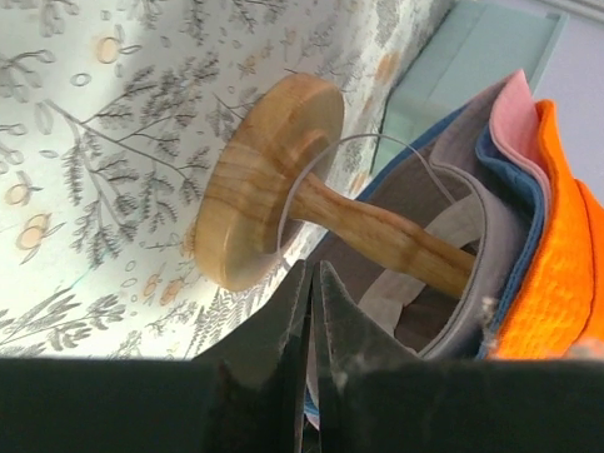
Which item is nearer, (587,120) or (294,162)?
(294,162)

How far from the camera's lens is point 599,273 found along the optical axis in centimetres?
19.3

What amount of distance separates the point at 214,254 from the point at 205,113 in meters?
0.087

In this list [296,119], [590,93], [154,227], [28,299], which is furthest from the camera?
[590,93]

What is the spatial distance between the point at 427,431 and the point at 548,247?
0.549 ft

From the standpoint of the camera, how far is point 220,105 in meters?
0.240

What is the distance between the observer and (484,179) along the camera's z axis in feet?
0.708

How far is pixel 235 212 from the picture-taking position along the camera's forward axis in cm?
26.5

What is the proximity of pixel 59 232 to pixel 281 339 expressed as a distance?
129mm

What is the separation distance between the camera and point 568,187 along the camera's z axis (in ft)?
0.654

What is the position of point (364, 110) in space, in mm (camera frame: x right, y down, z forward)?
(64, -119, 492)

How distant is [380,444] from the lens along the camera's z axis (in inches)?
1.24

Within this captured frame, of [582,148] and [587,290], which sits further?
[582,148]

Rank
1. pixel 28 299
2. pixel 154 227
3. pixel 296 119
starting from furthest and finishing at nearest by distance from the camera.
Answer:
pixel 296 119
pixel 154 227
pixel 28 299

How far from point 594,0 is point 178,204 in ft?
2.918

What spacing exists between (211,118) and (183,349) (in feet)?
0.612

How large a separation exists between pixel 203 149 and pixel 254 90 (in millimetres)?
46

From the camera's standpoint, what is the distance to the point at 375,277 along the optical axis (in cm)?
29.3

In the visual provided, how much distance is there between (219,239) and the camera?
0.902 feet

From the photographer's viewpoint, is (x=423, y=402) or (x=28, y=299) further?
(x=28, y=299)

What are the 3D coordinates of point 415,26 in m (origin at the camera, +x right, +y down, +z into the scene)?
(0.125, -0.219, 0.519)

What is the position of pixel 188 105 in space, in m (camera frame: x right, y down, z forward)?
(-0.050, -0.054, 0.216)

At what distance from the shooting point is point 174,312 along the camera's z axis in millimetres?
309
